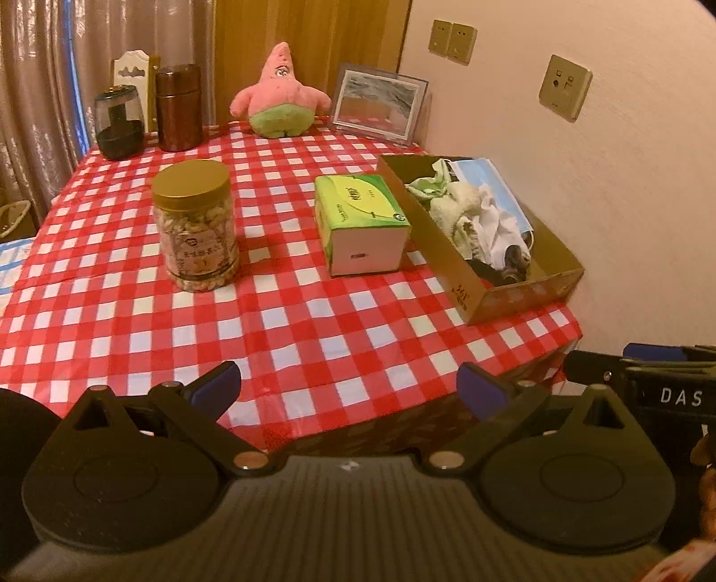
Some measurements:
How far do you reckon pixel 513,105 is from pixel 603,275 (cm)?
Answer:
32.5 centimeters
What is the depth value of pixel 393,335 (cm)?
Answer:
36.9 centimeters
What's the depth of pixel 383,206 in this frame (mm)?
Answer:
402 millimeters
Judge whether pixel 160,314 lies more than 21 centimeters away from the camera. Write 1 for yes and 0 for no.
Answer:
1
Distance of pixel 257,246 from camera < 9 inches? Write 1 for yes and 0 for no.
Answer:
0
